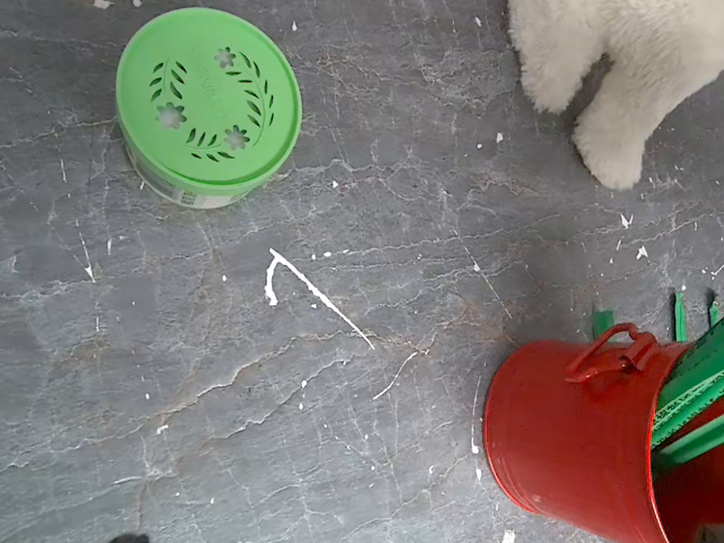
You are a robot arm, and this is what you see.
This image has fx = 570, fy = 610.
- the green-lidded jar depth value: 8.5 inches
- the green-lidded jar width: 2.8 inches
